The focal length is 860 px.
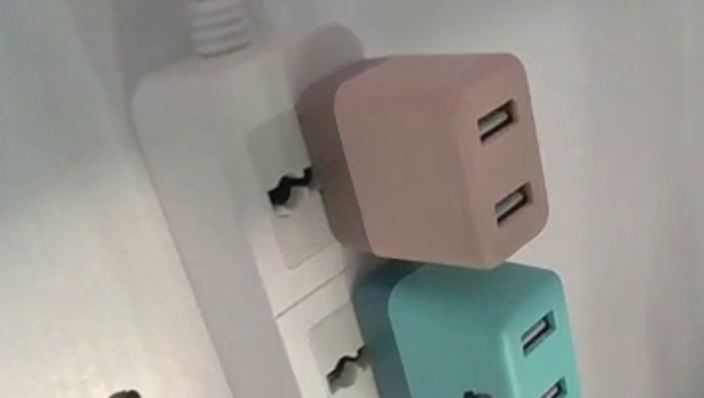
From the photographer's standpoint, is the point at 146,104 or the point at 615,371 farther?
the point at 615,371

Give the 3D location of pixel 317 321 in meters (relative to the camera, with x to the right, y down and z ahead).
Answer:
(-0.009, 0.030, 0.203)

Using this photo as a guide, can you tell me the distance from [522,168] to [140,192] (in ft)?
0.29

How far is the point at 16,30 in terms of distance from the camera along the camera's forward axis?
0.592 ft

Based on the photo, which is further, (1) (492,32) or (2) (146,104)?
(1) (492,32)

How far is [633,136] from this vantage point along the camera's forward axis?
361mm

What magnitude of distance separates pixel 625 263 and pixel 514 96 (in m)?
0.21

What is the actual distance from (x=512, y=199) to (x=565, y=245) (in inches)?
6.41

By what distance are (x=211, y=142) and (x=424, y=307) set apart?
0.198 feet

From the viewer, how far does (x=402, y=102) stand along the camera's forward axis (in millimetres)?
173

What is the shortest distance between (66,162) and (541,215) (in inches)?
4.11

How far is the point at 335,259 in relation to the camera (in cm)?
20.5

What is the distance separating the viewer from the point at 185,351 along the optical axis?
214 millimetres

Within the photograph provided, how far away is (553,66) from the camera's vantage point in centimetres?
31.6

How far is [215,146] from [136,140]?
0.03 metres

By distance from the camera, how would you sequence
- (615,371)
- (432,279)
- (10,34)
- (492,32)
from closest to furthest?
(10,34), (432,279), (492,32), (615,371)

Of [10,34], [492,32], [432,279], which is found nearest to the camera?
[10,34]

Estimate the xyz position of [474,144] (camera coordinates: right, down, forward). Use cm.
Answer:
(2.3, -1.0, 16.8)

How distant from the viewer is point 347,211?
0.641ft

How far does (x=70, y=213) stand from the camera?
7.50 inches

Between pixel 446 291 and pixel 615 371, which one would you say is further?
pixel 615 371

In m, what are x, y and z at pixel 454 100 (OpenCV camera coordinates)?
(0.019, -0.018, 0.165)

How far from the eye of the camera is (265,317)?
0.20 metres
